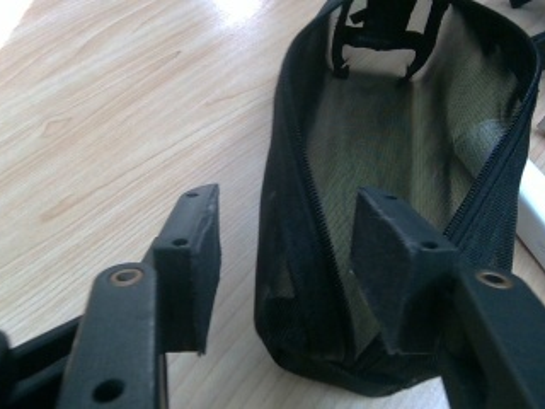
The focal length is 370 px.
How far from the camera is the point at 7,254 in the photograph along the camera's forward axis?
17.8 centimetres

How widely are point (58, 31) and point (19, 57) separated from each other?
1.49 inches

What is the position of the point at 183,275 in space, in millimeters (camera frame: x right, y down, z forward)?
(-18, 15, 75)

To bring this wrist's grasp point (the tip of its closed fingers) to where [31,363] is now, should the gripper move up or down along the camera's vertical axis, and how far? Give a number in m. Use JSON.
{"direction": "down", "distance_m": 0.020}

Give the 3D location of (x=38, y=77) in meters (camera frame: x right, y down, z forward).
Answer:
(-0.166, -0.090, 0.252)

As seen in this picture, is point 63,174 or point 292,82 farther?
point 63,174

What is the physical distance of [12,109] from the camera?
0.769 ft

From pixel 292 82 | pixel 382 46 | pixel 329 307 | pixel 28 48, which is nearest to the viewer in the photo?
pixel 329 307

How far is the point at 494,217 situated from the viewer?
0.365 ft

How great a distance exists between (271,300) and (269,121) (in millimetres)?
146

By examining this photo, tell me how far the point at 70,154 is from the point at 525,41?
0.226 meters

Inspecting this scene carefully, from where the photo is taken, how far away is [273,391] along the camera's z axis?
0.149 m

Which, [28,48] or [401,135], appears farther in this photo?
[28,48]

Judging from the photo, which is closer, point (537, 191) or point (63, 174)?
point (537, 191)

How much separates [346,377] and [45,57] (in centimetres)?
29.2

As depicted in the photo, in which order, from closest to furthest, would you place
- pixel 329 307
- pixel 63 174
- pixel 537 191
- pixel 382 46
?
pixel 329 307 < pixel 537 191 < pixel 63 174 < pixel 382 46

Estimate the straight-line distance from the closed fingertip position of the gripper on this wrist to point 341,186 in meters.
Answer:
0.096

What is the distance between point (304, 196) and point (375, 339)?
1.73 inches

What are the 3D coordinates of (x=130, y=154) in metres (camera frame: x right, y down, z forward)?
(-0.084, -0.030, 0.214)

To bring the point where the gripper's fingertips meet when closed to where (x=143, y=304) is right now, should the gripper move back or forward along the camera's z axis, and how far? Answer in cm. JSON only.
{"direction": "back", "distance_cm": 5.0}

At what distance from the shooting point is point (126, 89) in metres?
0.245

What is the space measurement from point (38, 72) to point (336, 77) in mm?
211

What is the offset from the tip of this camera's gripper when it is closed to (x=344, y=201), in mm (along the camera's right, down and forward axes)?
(34, -9, 83)

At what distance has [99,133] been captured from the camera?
0.732ft

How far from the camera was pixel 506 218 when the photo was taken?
11.4 centimetres

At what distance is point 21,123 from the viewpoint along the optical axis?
0.227 m

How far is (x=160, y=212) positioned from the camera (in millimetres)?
192
